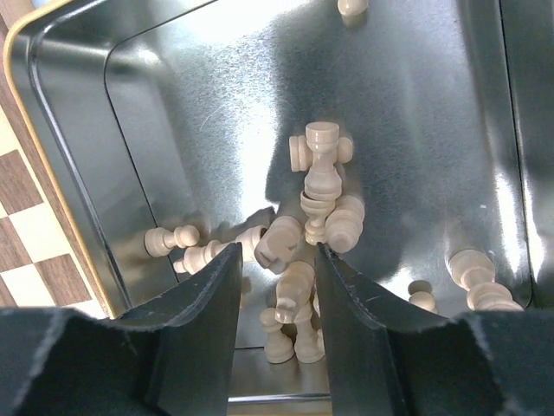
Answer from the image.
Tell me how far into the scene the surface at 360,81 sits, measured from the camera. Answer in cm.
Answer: 14.5 centimeters.
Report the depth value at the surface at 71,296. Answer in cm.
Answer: 19.7 centimeters.
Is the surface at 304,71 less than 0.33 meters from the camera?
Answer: Yes.
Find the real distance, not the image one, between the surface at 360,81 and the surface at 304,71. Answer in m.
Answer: 0.025 meters.
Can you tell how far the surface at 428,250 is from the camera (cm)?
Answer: 15.9 centimeters.
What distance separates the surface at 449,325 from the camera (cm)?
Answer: 3.7 centimeters.
